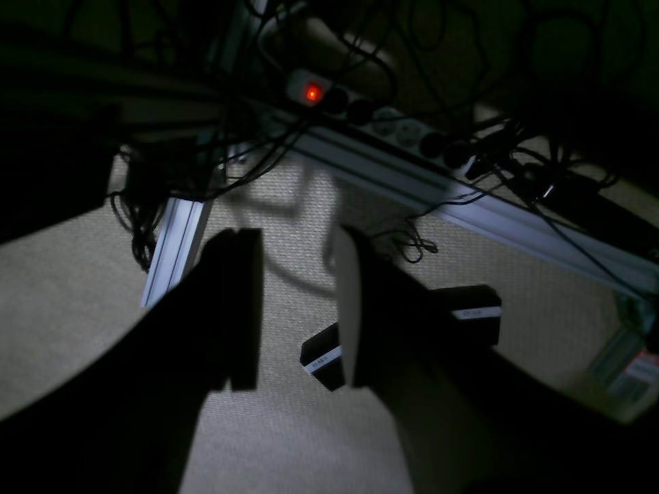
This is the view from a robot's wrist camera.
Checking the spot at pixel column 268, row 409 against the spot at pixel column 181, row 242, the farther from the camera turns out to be the spot at pixel column 268, row 409.
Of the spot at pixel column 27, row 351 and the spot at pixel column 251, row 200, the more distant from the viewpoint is the spot at pixel column 27, row 351.
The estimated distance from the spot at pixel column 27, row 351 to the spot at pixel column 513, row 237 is 1.03 m.
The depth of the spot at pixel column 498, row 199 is 0.62 m.
